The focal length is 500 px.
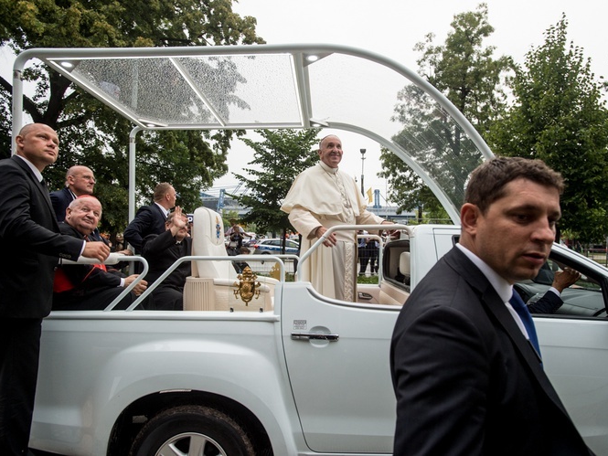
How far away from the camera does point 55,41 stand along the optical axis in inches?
503

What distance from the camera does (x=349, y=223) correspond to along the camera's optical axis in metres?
4.59

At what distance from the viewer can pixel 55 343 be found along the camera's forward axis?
2853 mm

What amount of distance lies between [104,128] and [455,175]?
15.7m

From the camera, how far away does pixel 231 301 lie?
379 centimetres

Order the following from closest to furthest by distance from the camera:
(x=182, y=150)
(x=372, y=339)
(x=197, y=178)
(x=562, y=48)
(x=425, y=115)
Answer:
(x=372, y=339)
(x=425, y=115)
(x=562, y=48)
(x=182, y=150)
(x=197, y=178)

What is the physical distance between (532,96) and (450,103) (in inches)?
431

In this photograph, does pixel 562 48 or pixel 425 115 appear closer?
pixel 425 115

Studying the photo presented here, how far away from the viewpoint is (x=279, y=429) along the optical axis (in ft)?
8.66

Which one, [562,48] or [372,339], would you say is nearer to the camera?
[372,339]

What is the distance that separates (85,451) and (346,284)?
232cm

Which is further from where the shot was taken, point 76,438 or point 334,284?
point 334,284

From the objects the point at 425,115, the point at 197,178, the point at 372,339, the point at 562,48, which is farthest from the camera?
the point at 197,178

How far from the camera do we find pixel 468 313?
1.09 meters

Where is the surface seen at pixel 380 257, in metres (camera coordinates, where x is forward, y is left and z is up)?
(4.44, -0.69, -0.26)

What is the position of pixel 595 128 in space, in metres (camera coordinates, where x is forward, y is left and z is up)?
(11.68, -6.89, 2.35)

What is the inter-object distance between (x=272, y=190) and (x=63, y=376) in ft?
58.9

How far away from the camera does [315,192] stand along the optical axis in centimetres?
444

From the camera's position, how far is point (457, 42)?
25.3 metres

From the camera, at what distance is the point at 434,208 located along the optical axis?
18.9 m

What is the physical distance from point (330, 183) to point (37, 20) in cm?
1137

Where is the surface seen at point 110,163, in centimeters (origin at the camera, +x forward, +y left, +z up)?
(1804, 698, 234)

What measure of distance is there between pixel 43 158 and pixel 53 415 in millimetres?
1474
